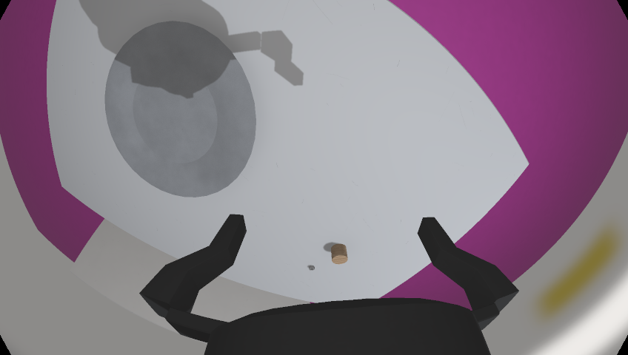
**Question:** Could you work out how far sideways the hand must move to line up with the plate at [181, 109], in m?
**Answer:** Left: 0.163 m.

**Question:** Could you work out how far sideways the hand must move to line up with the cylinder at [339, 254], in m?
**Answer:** Right: 0.024 m.

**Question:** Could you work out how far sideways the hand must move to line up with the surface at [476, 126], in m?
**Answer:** Right: 0.194 m.

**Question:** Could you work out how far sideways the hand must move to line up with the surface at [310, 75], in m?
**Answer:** Left: 0.018 m.

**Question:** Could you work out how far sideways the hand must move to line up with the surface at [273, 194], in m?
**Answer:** Left: 0.067 m.

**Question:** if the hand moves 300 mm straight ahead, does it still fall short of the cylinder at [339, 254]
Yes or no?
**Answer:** No.

